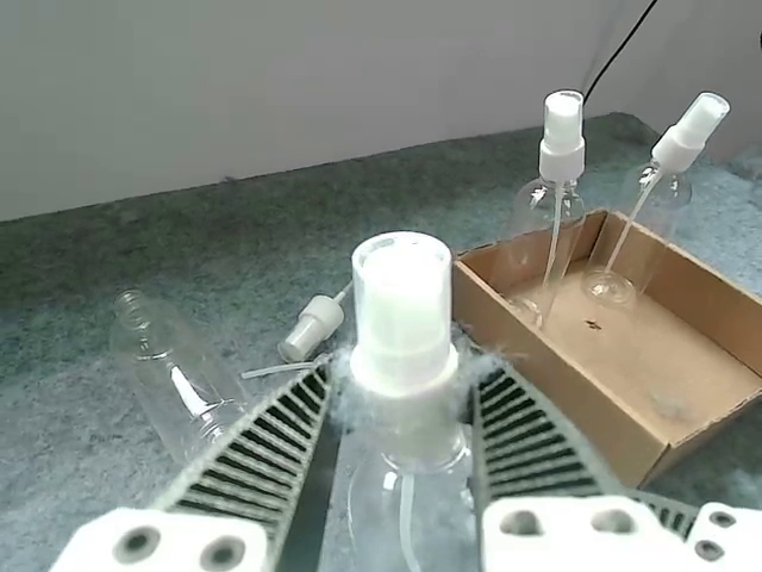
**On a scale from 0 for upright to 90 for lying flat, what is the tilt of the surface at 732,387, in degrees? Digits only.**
89

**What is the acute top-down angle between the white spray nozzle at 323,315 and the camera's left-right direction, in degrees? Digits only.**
59

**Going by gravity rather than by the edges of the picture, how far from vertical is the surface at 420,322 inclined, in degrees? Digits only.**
14

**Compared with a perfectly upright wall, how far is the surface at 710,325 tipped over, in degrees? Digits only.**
5

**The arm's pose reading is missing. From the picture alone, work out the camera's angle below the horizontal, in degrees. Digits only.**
39

